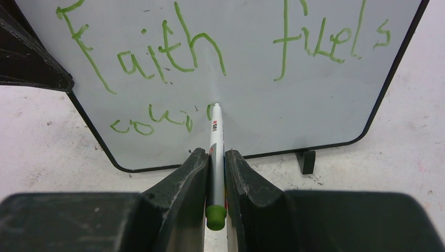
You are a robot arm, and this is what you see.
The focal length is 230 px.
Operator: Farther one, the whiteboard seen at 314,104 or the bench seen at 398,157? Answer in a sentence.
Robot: It would be the bench.
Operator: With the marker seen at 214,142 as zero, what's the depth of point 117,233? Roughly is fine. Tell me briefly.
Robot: Looks like -125 millimeters.
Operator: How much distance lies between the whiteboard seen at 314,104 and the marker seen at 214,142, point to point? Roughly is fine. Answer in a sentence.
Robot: It comes to 127 millimeters.
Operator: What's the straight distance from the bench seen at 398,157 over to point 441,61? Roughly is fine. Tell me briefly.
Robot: roughly 206 millimeters
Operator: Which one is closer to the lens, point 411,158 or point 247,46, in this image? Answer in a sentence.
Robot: It's point 247,46.
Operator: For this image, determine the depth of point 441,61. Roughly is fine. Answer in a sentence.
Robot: Point 441,61 sits about 355 millimeters away.
